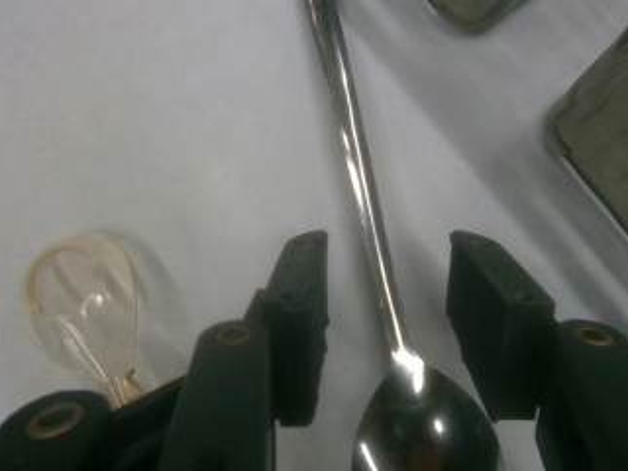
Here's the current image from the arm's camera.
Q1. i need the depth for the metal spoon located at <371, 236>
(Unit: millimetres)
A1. About 119 millimetres

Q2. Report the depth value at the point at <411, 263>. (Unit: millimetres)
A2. About 117 millimetres

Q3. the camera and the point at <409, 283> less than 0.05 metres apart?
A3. No

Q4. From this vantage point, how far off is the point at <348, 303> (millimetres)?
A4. About 116 millimetres

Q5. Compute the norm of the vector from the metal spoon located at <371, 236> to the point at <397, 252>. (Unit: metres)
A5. About 0.008 metres

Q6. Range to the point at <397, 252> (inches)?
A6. About 4.6 inches

